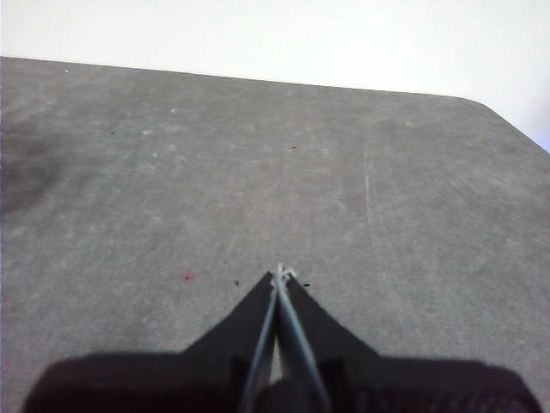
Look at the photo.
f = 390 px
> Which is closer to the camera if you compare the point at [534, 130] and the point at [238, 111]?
point at [238, 111]
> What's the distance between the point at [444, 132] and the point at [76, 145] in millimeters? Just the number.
505
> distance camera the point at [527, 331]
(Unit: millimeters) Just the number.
280
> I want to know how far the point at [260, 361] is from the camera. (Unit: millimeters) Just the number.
90
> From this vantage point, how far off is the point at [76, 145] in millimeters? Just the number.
440
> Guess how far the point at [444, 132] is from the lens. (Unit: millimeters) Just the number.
593
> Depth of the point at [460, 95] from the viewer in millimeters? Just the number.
749
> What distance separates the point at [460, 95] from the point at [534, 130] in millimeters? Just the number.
186
